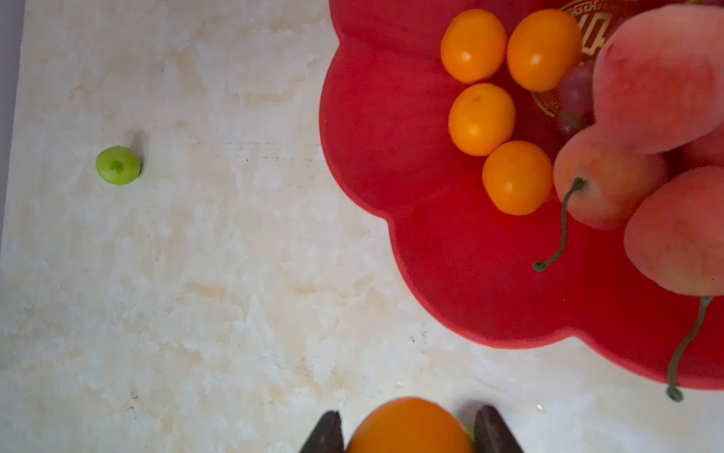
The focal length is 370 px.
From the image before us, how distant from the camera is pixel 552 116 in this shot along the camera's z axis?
6.79 inches

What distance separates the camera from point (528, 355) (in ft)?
0.598

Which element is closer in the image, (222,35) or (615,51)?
(615,51)

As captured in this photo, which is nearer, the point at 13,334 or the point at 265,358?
the point at 265,358

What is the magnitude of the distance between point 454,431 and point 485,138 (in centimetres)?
12.2

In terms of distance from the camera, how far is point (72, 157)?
42.7cm

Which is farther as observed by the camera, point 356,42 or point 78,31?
point 78,31

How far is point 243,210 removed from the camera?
29.3 cm

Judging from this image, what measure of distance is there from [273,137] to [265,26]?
79 mm

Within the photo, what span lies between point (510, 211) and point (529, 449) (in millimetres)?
114

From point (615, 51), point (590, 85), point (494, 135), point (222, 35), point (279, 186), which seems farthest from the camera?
point (222, 35)

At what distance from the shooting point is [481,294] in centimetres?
15.5

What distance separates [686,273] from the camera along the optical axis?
0.352ft

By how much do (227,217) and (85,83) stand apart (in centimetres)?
24.9

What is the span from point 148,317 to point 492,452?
1.139 feet

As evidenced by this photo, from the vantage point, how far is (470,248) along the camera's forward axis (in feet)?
0.548

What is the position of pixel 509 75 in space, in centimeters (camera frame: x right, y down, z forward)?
(7.7, -7.4, 18.5)

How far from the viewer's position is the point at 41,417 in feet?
1.465

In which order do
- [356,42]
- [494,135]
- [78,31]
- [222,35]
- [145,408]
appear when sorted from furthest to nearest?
[78,31], [145,408], [222,35], [356,42], [494,135]

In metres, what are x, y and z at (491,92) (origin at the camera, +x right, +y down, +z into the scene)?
(0.060, -0.058, 0.165)

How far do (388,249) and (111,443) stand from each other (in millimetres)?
330

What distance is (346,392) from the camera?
24.1 cm

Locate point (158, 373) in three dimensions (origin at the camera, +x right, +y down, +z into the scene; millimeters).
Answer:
(-168, 116, 343)
